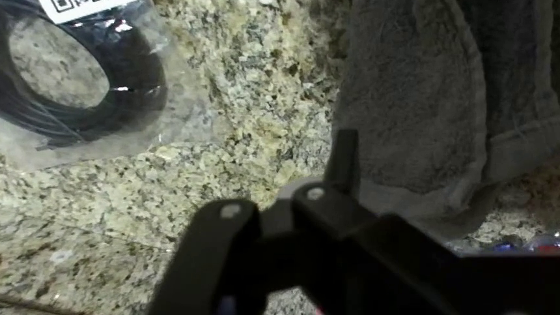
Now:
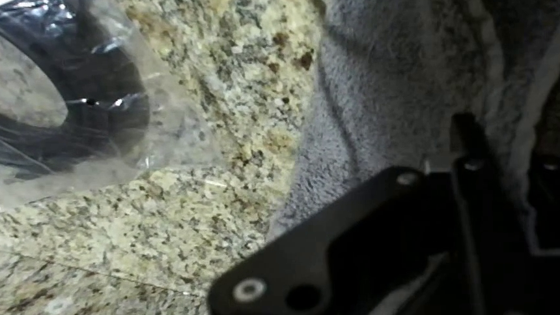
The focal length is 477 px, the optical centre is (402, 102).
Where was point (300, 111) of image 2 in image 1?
[284, 105]
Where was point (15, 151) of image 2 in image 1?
[60, 123]
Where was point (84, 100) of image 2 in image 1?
[125, 88]
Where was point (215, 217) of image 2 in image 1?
[205, 185]
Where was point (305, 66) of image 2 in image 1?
[292, 73]
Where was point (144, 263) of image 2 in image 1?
[137, 224]
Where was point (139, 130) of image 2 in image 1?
[159, 113]
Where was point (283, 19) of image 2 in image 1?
[280, 40]
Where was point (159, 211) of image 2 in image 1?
[158, 179]
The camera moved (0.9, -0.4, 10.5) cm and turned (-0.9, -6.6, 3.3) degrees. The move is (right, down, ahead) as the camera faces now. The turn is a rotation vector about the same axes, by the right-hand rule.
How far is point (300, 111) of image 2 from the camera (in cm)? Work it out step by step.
Same point in image 1: (284, 105)
Lens distortion: small
Corrected for the turn = (284, 105) rotated by (0.9, 6.6, -3.3) degrees = (341, 103)
Disparity in x = 341 - 300 = 41 px
Pixels from centre = 341 - 402 = -61 px
Depth = (focal length * move right - pixels from centre * move ahead) / disparity = (477 * 0.9 - (-61) * 10.5) / 41 = (429.3 - (-640.5)) / 41 = 1069.8 / 41 = 26.1 cm
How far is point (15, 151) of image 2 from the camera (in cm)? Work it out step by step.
Same point in image 1: (60, 123)
Lens distortion: small
Corrected for the turn = (60, 123) rotated by (0.9, 6.6, -3.3) degrees = (139, 131)
Disparity in x = 139 - 15 = 124 px
Pixels from centre = 139 - 402 = -263 px
Depth = (focal length * move right - pixels from centre * move ahead) / disparity = (477 * 0.9 - (-263) * 10.5) / 124 = (429.3 - (-2761.5)) / 124 = 3190.8 / 124 = 25.7 cm
